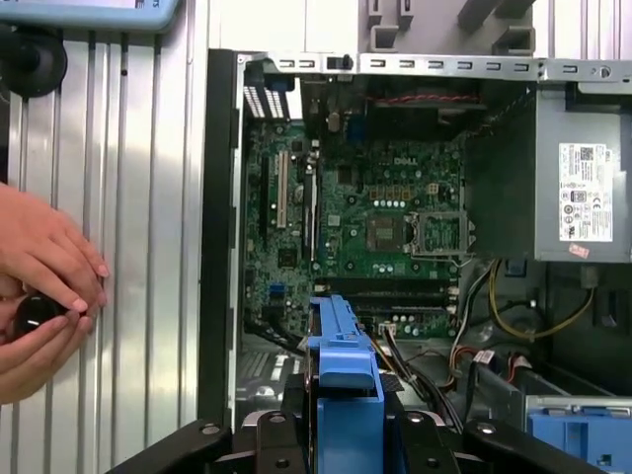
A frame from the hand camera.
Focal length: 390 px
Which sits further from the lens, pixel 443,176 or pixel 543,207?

pixel 443,176

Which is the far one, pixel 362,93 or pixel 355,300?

pixel 355,300

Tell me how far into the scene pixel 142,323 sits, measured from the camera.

approx. 46.5 cm

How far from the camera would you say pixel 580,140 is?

approx. 30.9 cm

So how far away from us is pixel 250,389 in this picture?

approx. 31.7 cm

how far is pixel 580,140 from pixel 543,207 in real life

approx. 6.2 cm

